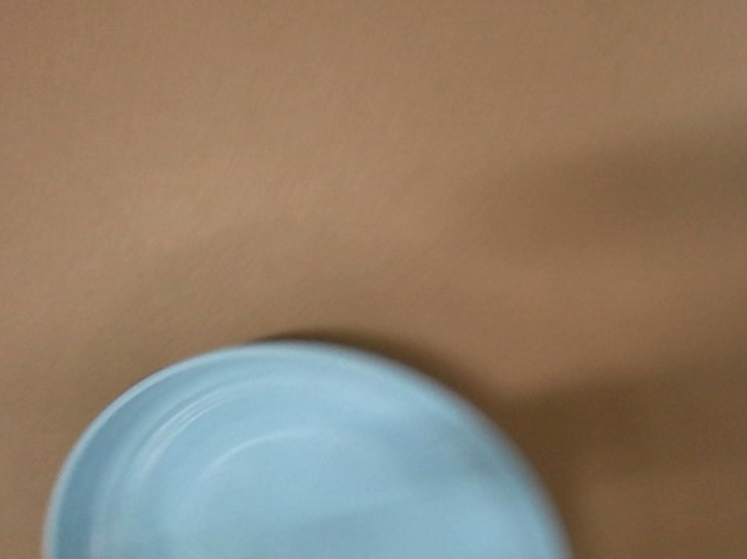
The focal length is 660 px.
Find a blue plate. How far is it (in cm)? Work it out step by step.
Position in the image: (317, 473)
Endpoints: (46, 553), (566, 553)
Size in pixels = 566 - 46 = 520 px
True size ~ 19.5 cm
Distance from the camera = focal length * true size / size in pixels = 660 * 19.5 / 520 = 24.8 cm
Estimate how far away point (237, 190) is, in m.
0.234
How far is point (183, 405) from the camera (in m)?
0.244
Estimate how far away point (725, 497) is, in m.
0.248
